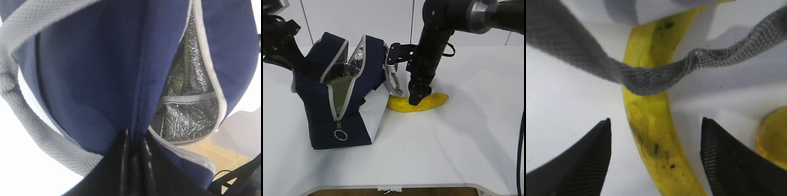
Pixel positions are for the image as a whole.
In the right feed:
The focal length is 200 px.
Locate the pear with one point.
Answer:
(773, 139)

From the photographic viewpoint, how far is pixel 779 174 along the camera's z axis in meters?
0.066

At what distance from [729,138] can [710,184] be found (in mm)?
30

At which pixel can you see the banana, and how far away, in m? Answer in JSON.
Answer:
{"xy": [644, 44], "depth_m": 0.142}

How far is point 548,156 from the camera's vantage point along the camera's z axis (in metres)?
0.179

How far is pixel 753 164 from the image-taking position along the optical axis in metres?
0.073

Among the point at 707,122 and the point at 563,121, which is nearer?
the point at 707,122

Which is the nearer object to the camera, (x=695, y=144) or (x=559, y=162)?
(x=559, y=162)

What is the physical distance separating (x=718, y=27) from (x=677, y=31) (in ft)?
0.146

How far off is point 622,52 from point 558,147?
10.1cm

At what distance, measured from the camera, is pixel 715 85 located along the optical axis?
6.94 inches

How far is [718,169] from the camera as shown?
0.307 feet

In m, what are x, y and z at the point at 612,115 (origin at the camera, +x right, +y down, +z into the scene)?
(-0.040, 0.021, 0.176)

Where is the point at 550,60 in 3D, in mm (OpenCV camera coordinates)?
(-88, -25, 166)

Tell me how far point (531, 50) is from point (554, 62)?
1.9 centimetres

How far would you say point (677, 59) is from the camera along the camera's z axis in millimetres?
169

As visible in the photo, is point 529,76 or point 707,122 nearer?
point 707,122

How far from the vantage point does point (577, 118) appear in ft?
0.574

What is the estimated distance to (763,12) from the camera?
0.548 feet
